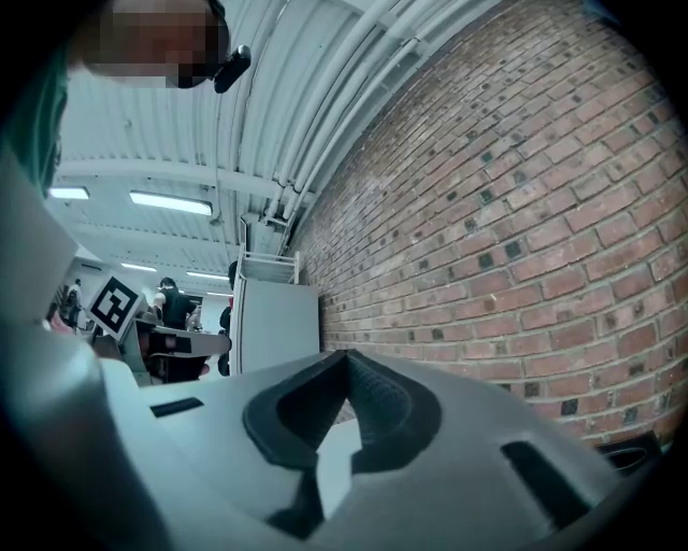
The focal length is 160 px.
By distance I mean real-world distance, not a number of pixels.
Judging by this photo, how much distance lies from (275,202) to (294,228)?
80.6 centimetres

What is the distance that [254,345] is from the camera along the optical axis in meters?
0.809

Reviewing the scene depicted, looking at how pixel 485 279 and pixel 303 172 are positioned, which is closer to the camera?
pixel 485 279

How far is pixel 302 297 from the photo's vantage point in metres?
1.074

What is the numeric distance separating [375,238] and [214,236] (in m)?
3.393

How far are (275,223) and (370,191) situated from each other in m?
1.649

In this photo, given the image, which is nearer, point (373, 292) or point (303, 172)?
point (373, 292)

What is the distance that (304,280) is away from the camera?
5.454 feet

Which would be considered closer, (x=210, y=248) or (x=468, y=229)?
(x=468, y=229)

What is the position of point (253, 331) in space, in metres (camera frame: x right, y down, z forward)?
(-0.539, 0.353, 0.832)

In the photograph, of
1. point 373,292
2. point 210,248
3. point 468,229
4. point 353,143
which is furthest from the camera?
point 210,248

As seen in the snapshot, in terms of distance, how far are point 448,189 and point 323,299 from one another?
1.042 meters

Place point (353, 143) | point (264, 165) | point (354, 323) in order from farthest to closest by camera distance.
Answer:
point (264, 165), point (353, 143), point (354, 323)

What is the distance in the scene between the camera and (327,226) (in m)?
1.324

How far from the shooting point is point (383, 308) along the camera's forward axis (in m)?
0.679

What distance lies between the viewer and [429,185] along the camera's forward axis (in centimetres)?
53.2

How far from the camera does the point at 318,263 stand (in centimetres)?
137.8

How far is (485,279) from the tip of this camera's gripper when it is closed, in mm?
456

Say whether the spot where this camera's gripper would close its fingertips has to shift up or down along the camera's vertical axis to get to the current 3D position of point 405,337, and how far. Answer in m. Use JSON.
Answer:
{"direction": "down", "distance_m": 0.193}

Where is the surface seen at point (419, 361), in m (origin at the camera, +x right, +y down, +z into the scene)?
(0.252, 0.309, 0.488)

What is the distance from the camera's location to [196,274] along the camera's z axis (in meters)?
3.252

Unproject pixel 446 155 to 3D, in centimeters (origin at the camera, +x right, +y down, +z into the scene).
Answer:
(36.8, -42.5, 46.6)

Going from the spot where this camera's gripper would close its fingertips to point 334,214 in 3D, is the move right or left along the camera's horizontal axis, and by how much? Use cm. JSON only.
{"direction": "left", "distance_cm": 8.3}

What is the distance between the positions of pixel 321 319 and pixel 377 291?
25.08 inches

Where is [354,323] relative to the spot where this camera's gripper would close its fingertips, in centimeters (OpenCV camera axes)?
(4.9, 22.7, 73.6)

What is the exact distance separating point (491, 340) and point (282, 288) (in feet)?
3.477

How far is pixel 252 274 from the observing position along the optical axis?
171.5 centimetres
